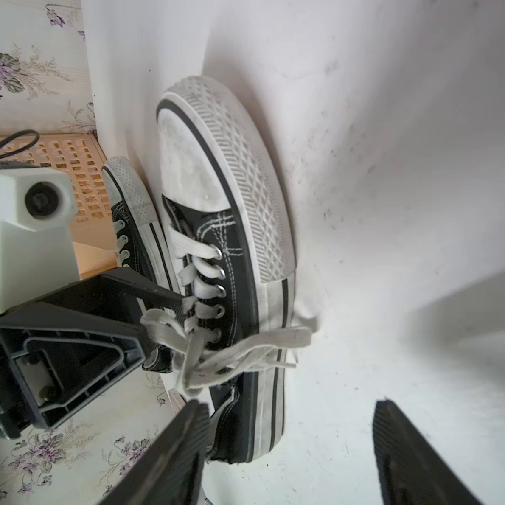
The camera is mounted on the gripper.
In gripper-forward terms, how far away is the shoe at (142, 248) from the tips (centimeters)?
23.5 centimeters more.
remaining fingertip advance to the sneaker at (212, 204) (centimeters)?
Roughly 6.8 centimeters.
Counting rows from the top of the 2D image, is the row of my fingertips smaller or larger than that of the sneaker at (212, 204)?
The row number is larger for the fingertips.
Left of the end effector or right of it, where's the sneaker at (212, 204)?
Left!
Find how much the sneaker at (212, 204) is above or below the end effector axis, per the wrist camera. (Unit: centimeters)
Nudge it 4.7 centimeters up.
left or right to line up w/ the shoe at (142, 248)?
left
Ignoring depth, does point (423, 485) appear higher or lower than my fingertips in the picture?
Point (423, 485) is lower in the picture.
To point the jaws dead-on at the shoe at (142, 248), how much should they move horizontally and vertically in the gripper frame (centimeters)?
You'd move 16.7 centimeters left and 5.6 centimeters down.
